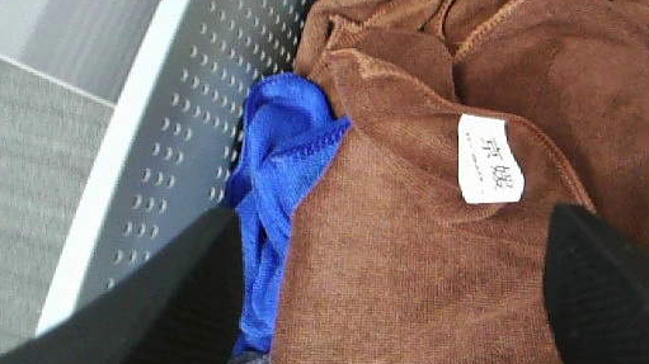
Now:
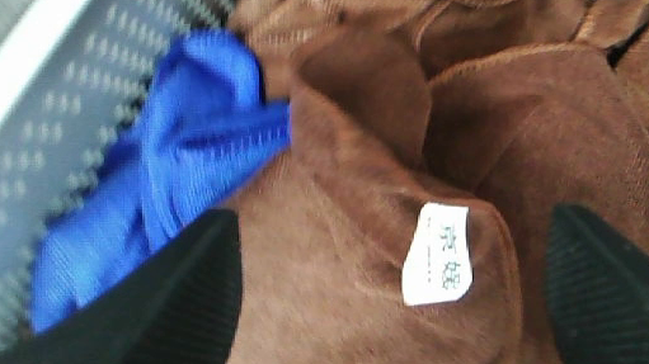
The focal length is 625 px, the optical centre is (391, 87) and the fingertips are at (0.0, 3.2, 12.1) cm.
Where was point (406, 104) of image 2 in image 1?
[430, 64]
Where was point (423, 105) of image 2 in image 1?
[445, 61]
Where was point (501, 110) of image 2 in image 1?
[525, 61]
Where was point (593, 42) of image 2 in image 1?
out of view
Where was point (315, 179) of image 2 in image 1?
[375, 139]
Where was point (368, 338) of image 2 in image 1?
[468, 271]
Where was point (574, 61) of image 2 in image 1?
out of view
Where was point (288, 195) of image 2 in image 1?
[362, 164]
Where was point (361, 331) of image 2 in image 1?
[460, 268]
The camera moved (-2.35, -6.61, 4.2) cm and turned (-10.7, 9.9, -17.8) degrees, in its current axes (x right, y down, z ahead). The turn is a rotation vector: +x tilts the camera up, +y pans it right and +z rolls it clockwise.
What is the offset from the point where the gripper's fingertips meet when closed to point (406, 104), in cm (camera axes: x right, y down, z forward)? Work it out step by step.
Same point in image 1: (430, 64)
Lens distortion: small
Corrected for the turn = (430, 64) rotated by (10.7, -9.9, 17.8) degrees = (347, -57)
Disparity in y = -57 − 104 = -161 px
Pixels from centre = -57 − 87 = -144 px
Depth = (focal length × move down − pixels from centre × move ahead) ÷ disparity = (625 × (-6.61) − (-144) × 4.2) ÷ (-161) = (-4131.25 − (-604.8)) ÷ (-161) = -3526.45 ÷ (-161) = 21.9 cm
Right of the camera = (x − centre x) × depth ÷ focal length = (406 − 391) × 21.9 ÷ 625 = 0.5 cm
Down from the camera = (y − centre y) × depth ÷ focal length = (104 − 87) × 21.9 ÷ 625 = 0.6 cm
Offset = (right, down, depth) − fingertips = (0.5, 0.6, 21.9) − (0.0, 3.2, 12.1) = (0.5, -2.6, 9.8) cm
Would the fingertips close on that exact spot? no
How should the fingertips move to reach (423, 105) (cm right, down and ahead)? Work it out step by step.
Same point in image 1: (445, 61)
Lens distortion: small
Corrected for the turn = (445, 61) rotated by (10.7, -9.9, 17.8) degrees = (362, -55)
Disparity in y = -55 − 105 = -160 px
Pixels from centre = -55 − 87 = -142 px
Depth = (focal length × move down − pixels from centre × move ahead) ÷ disparity = (625 × (-6.61) − (-142) × 4.2) ÷ (-160) = (-4131.25 − (-596.4)) ÷ (-160) = -3534.85 ÷ (-160) = 22.1 cm
Right of the camera = (x − centre x) × depth ÷ focal length = (423 − 391) × 22.1 ÷ 625 = 1.1 cm
Down from the camera = (y − centre y) × depth ÷ focal length = (105 − 87) × 22.1 ÷ 625 = 0.6 cm
Offset = (right, down, depth) − fingertips = (1.1, 0.6, 22.1) − (0.0, 3.2, 12.1) = (1.1, -2.6, 10.0) cm
Would the fingertips close on that exact spot? no
